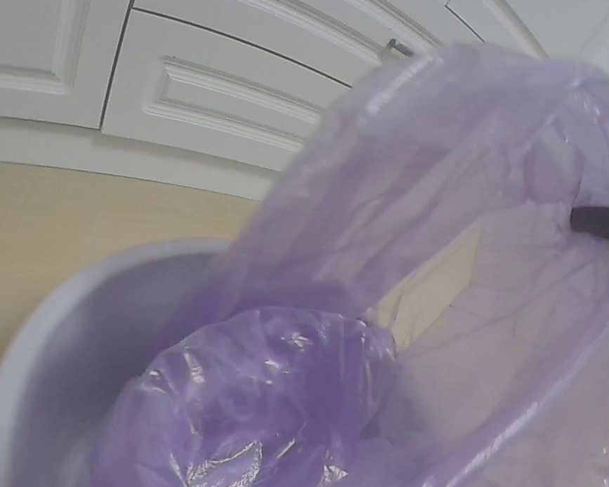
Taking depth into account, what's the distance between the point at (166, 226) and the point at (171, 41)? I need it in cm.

26.0 cm

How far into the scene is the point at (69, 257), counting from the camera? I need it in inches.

15.4 in

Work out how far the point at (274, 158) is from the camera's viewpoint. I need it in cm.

63.5 cm

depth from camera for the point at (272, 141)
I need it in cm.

60.7 cm

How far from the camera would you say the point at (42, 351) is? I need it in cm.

10.2 cm

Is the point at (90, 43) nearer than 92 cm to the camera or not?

Yes

